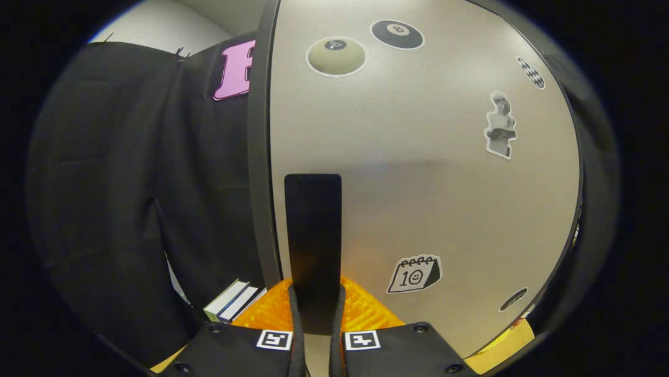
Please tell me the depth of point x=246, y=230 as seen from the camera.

It's 598 millimeters away.

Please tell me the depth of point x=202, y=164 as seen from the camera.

It's 581 millimeters away.

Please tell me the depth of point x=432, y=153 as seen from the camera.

It's 117 millimeters away.

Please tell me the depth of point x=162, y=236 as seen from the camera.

It's 556 millimeters away.

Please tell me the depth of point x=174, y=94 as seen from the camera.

It's 552 millimeters away.

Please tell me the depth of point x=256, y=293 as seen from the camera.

It's 359 millimeters away.

